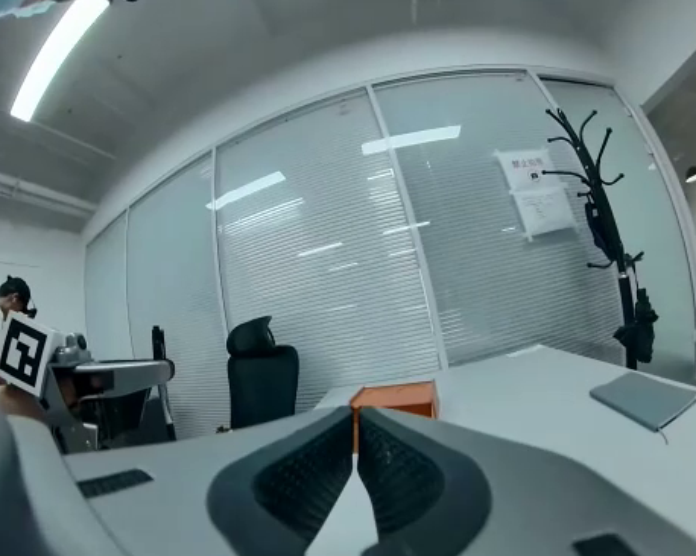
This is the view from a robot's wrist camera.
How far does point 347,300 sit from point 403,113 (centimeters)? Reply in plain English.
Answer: It's about 109.0 cm.
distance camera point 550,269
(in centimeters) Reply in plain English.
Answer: Looks like 88.8 cm.
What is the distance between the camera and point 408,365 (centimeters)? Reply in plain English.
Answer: Maybe 98.2 cm.
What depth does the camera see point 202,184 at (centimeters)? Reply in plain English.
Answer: Approximately 135.7 cm.
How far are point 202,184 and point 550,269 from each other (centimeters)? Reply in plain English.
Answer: 209.3 cm or so.
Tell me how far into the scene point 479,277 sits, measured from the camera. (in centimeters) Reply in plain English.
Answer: 96.6 cm, roughly.
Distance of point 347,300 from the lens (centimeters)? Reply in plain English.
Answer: It's 107.2 cm away.
